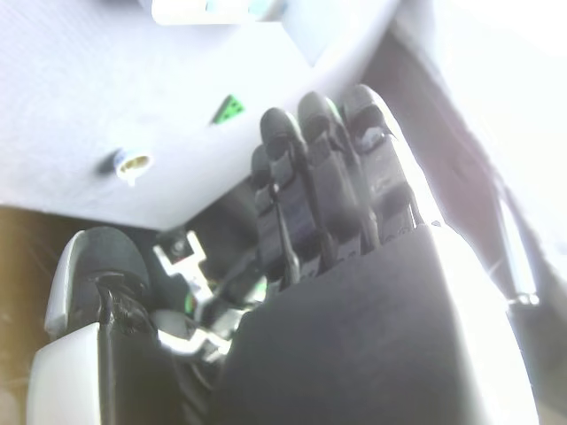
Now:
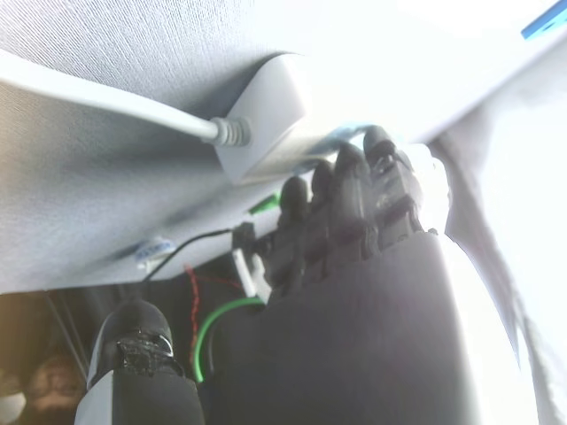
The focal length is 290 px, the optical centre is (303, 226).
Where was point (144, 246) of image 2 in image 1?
[123, 157]
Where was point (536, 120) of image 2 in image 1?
out of view
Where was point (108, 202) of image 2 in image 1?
[60, 74]
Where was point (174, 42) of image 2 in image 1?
out of view
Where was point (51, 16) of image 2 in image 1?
out of view
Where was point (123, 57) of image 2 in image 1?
out of view
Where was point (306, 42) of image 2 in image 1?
out of view
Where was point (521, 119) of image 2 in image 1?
out of view
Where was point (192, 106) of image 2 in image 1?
out of view
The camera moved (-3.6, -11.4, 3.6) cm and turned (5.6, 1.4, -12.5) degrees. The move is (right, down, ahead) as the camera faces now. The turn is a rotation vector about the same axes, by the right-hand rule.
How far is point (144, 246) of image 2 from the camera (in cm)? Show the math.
Match in image 1: (123, 157)
Lens distortion: small
Without the rotation = (123, 157) rotated by (-5.6, -1.4, 12.5) degrees = (134, 148)
Shift in y = 148 − 246 = -98 px
Pixels from centre = 148 − 226 = -78 px
Depth = (focal length × move down − pixels from centre × move ahead) / shift = (290 × (-11.4) − (-78) × 3.6) / (-98) = (-3306 − (-280.8)) / (-98) = -3025.2 / (-98) = 30.9 cm
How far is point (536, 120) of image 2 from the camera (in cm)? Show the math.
Match in image 1: out of view, so can't triangulate
Estimated depth ≈ 43.9 cm
